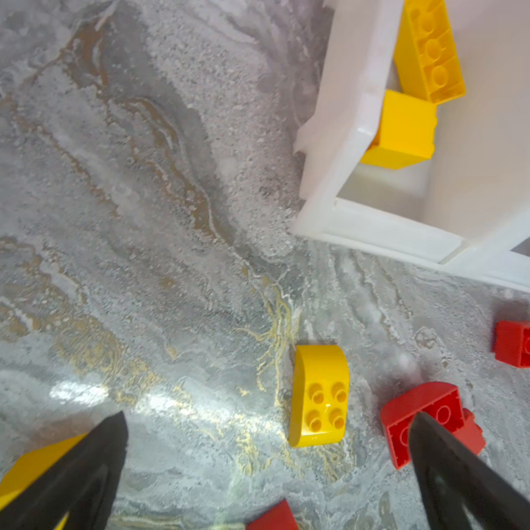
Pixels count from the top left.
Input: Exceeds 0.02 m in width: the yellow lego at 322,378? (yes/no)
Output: Yes.
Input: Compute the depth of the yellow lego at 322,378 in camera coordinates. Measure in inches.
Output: 7.5 in.
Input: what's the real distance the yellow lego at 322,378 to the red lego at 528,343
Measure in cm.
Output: 18.8 cm.
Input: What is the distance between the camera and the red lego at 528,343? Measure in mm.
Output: 244 mm.
